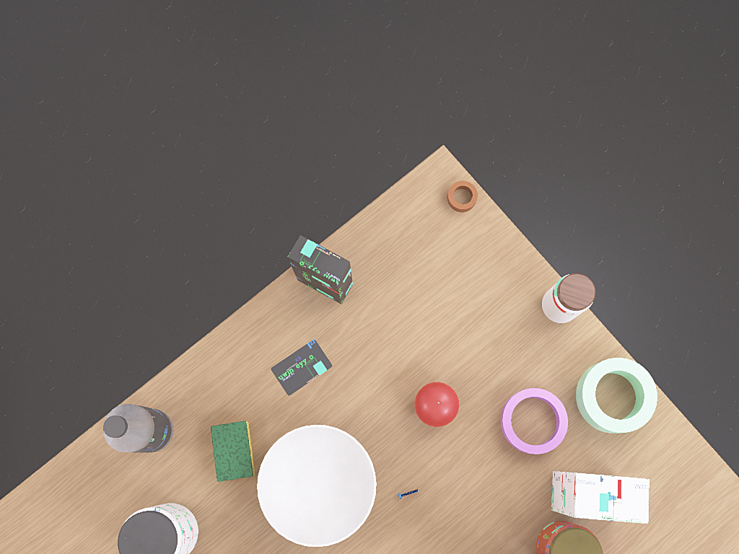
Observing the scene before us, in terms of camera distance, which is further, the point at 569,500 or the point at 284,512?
the point at 284,512

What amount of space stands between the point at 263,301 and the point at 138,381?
1044mm

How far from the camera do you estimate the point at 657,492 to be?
142.7 cm

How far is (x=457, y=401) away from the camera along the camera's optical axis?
141.0cm

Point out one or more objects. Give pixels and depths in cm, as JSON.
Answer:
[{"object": "bottle", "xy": [137, 428], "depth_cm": 127.8}, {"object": "box", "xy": [321, 269], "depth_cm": 131.2}]

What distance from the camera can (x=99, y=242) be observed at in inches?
97.62

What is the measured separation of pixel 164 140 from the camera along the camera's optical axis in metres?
2.535

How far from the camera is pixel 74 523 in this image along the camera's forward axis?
1423mm

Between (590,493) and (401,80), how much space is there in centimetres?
157.3

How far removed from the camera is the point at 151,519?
50.24 inches

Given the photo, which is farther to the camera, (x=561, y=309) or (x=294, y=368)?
(x=294, y=368)

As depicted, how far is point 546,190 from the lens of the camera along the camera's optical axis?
8.204 feet

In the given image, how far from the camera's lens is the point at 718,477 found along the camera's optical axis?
4.694 ft

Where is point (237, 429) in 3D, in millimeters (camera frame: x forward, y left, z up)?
(1421, 206, -238)

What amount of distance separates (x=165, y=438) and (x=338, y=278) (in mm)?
378

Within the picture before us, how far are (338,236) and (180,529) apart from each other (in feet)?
1.719

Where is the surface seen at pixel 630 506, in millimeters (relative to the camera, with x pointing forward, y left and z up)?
(1258, -360, -318)

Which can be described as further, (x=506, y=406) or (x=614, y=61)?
(x=614, y=61)
